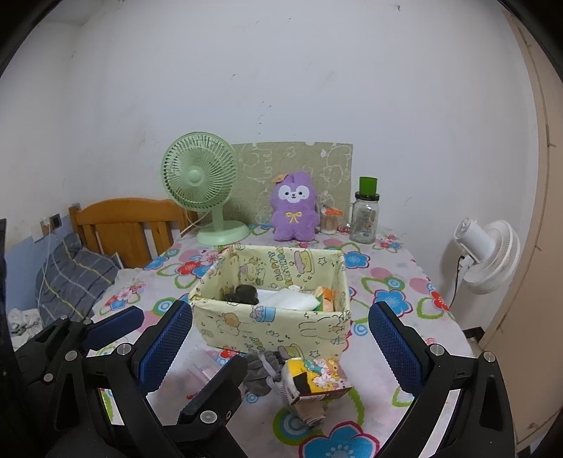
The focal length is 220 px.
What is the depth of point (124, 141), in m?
0.686
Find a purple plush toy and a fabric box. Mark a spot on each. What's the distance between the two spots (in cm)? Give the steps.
Purple plush toy: pixel (296, 218), depth ≈ 60.0 cm
Fabric box: pixel (245, 328), depth ≈ 24.1 cm
Offset in the image plane ≈ 18.7 cm
Depth offset = 60.0 − 24.1 = 35.9 cm
Straight-line distance = √(offset in the image plane² + depth offset²) = √(18.7² + 35.9²) = 40.5 cm
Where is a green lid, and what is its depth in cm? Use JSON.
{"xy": [368, 183], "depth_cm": 53.4}
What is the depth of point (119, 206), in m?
0.777
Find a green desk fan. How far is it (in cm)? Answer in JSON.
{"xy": [200, 171], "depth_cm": 48.3}
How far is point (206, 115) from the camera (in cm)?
62.9
